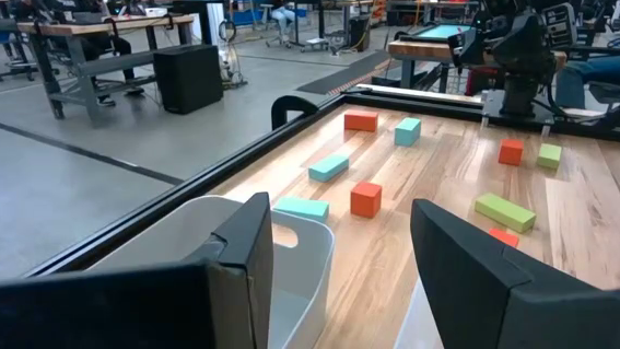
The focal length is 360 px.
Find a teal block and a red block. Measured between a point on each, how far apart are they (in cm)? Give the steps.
Teal block: at (332, 164), depth ≈ 51.1 cm
Red block: at (366, 194), depth ≈ 41.4 cm
Gap in the image plane ≈ 5.1 cm
Depth gap = 51.1 − 41.4 = 9.7 cm
Straight-line distance = √(gap in the image plane² + depth gap²) = √(5.1² + 9.7²) = 11.0 cm
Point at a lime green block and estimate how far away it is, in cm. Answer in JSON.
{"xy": [510, 213], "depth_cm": 40.1}
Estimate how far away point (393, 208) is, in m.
0.440
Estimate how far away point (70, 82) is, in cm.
343.3
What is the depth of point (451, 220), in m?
0.082
